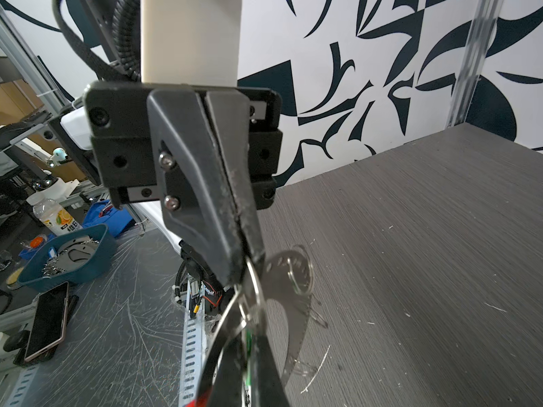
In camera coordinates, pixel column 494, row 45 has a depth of 64 centimeters.
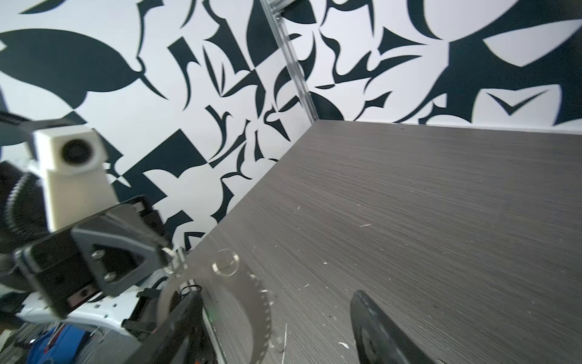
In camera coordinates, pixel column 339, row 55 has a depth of 64 centimeters.
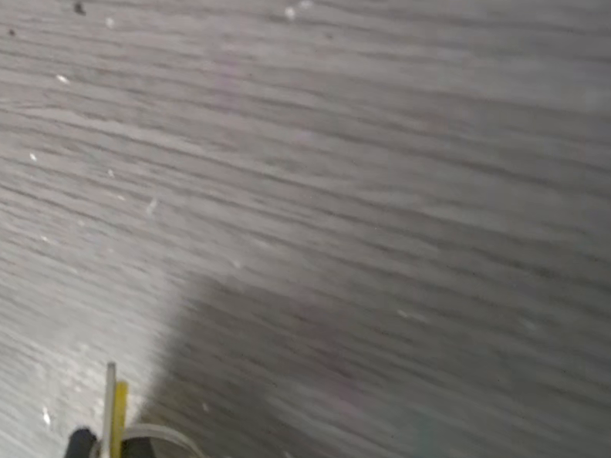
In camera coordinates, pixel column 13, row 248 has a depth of 12 centimeters.
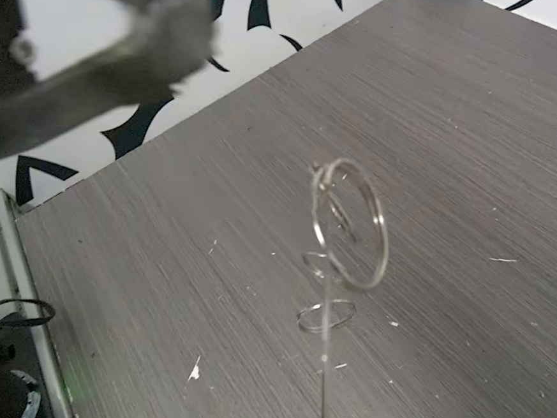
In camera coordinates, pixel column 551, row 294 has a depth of 34 centimeters.
